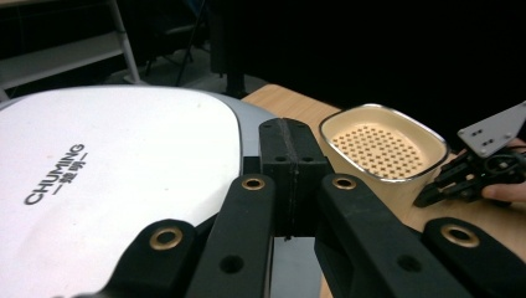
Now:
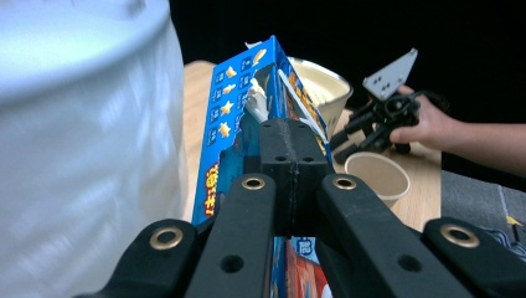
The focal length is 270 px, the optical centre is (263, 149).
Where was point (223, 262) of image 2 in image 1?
on the gripper
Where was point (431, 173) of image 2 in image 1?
out of view
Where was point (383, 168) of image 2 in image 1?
hidden
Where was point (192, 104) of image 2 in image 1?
hidden
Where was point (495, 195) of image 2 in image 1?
out of view
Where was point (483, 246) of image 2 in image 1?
on the gripper
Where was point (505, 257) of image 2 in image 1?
on the gripper
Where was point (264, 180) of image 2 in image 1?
on the gripper
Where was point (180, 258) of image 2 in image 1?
on the gripper
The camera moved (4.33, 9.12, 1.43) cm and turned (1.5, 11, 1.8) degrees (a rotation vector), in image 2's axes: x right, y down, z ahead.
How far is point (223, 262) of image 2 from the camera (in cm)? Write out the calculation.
Same point in image 1: it moves with the camera, so can't triangulate
Depth by eye ≈ 5.2 cm
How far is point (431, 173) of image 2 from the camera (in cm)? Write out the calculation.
Same point in image 1: out of view, so can't triangulate
Depth by eye ≈ 44.0 cm
